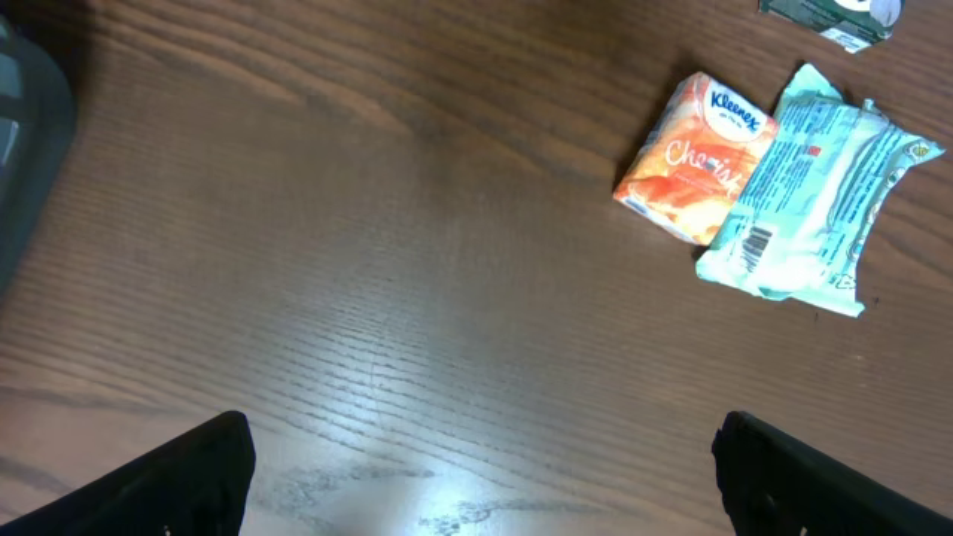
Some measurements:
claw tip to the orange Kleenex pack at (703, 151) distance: 206 millimetres
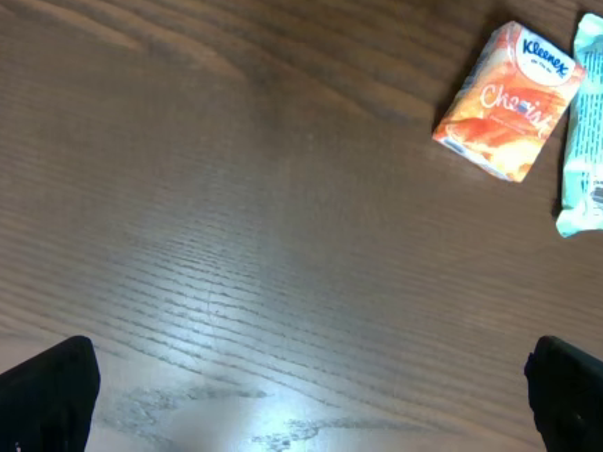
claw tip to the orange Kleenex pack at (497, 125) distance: 196 millimetres
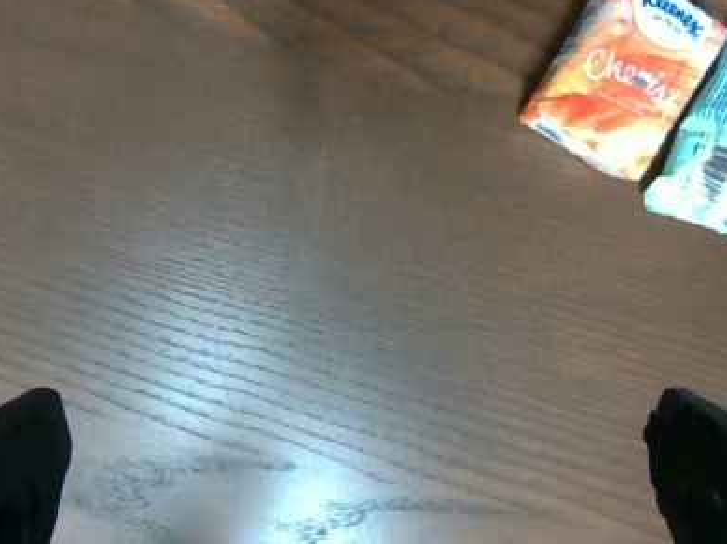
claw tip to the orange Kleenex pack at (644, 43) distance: 211 millimetres
